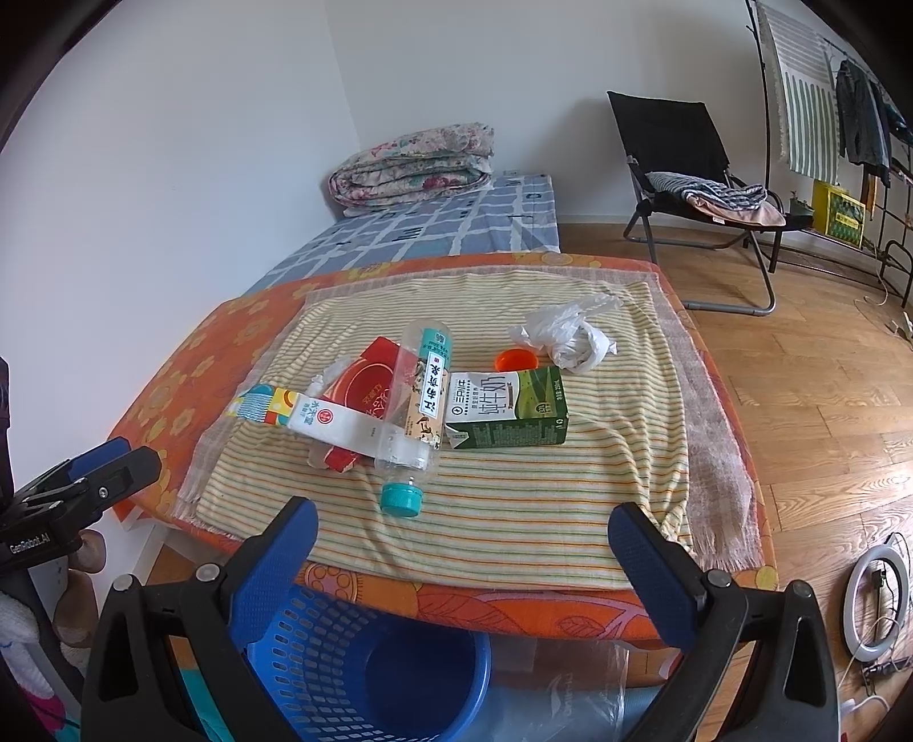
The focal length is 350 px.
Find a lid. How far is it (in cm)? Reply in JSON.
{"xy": [400, 500], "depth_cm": 25.0}
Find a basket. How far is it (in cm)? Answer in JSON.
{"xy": [347, 670], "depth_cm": 38.2}
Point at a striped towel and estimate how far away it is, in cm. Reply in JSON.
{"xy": [508, 519], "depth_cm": 27.1}
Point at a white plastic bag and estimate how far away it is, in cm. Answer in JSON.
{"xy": [575, 346], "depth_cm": 35.9}
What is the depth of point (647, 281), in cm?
50.2
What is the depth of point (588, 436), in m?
0.311
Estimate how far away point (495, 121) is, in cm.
137.6
